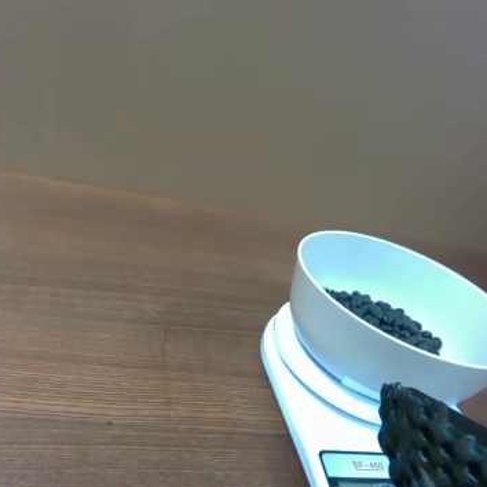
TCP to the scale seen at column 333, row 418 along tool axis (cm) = 15.4
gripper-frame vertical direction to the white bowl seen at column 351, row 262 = down
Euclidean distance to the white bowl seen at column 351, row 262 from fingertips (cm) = 35.1
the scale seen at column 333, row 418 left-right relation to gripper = right
